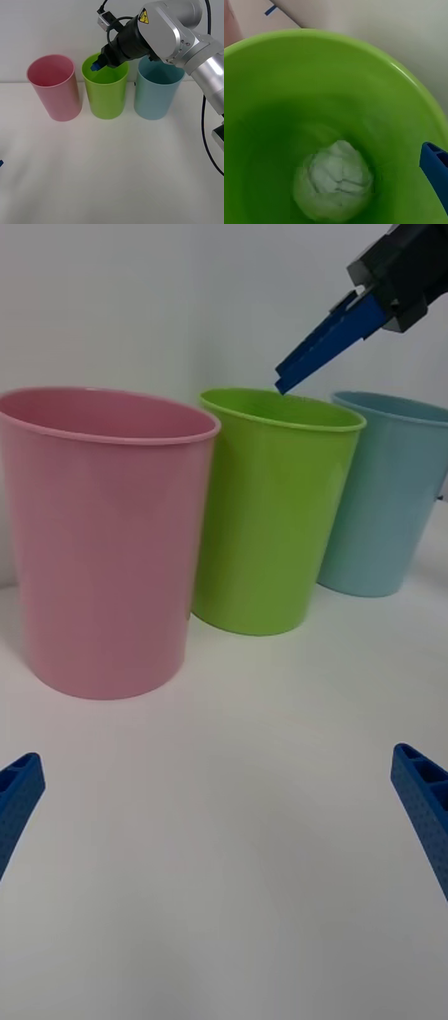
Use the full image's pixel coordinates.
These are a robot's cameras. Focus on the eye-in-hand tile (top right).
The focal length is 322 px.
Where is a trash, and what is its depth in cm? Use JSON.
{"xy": [334, 181], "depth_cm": 27.0}
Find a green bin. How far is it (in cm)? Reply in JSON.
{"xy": [229, 79], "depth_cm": 20.9}
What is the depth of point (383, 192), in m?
0.248
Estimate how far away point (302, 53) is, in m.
0.210
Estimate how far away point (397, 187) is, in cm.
22.8
